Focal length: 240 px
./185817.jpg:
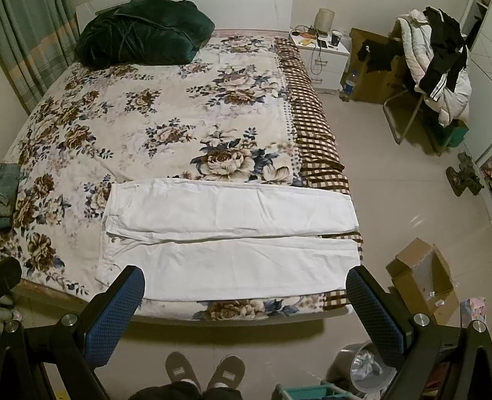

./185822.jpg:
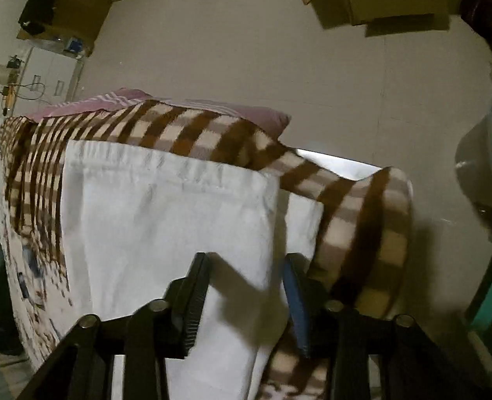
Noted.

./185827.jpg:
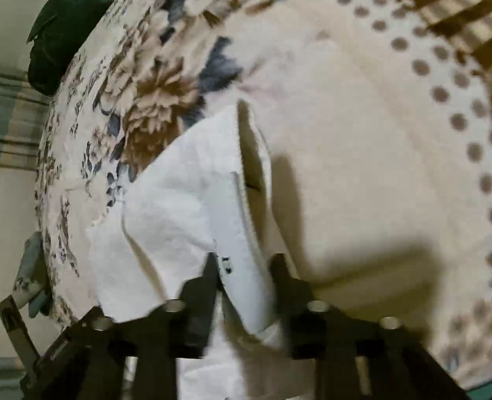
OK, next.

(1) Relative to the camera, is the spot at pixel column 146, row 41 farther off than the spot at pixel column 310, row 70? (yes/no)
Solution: yes
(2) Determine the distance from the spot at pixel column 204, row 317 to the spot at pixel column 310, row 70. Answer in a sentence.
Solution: The Euclidean distance from the spot at pixel column 204, row 317 to the spot at pixel column 310, row 70 measures 163 mm.
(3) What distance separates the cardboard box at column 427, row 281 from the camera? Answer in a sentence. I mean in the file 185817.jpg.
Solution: The depth of the cardboard box at column 427, row 281 is 1120 mm.
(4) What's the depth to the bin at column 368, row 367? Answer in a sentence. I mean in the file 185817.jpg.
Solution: The depth of the bin at column 368, row 367 is 883 mm.
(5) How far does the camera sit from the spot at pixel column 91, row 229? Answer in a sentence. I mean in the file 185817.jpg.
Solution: Relative to the camera, the spot at pixel column 91, row 229 sits at a depth of 782 mm.
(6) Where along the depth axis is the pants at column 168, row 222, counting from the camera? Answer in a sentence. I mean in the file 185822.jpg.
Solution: The distance between the lens and the pants at column 168, row 222 is 138 mm.
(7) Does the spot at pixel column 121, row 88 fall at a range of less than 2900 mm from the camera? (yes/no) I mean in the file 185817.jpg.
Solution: yes
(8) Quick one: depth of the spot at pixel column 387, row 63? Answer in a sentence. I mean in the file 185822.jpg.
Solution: The distance between the lens and the spot at pixel column 387, row 63 is 528 mm.
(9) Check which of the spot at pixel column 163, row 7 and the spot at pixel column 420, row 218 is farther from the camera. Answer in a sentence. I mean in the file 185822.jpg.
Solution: Of the pair the spot at pixel column 163, row 7 and the spot at pixel column 420, row 218, the one farther out is the spot at pixel column 163, row 7.
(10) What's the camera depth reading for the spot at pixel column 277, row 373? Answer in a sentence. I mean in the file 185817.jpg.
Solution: The z-distance from the camera to the spot at pixel column 277, row 373 is 982 mm.
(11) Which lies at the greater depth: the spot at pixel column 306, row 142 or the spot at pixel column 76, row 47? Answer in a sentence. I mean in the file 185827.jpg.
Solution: Between the spot at pixel column 306, row 142 and the spot at pixel column 76, row 47, the greater distance from the camera belongs to the spot at pixel column 76, row 47.
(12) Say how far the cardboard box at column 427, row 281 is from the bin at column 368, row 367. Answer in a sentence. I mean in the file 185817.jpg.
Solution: A straight line from the cardboard box at column 427, row 281 to the bin at column 368, row 367 would be 656 mm long.
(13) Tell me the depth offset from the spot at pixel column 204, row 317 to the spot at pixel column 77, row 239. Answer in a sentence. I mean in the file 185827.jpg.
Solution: Measured from the camera, the spot at pixel column 77, row 239 sits behind the spot at pixel column 204, row 317 by 368 mm.
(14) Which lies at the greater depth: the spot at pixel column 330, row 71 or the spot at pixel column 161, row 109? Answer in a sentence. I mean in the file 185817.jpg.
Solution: Between the spot at pixel column 330, row 71 and the spot at pixel column 161, row 109, the object deeper in the scene is the spot at pixel column 330, row 71.
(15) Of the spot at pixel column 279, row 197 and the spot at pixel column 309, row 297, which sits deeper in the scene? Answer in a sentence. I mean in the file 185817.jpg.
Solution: Comparing the spot at pixel column 279, row 197 with the spot at pixel column 309, row 297, the object at greater depth is the spot at pixel column 279, row 197.
